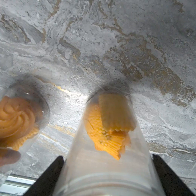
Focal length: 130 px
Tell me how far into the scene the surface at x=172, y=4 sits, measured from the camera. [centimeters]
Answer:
11.5 centimeters
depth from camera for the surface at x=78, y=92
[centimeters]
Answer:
16.0 centimeters
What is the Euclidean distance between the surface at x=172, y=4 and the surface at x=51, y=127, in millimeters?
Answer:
198 millimeters
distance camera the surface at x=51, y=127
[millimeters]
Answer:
183 millimeters
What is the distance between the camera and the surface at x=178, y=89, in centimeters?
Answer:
14.5 centimeters
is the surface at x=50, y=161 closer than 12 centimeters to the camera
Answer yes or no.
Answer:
No
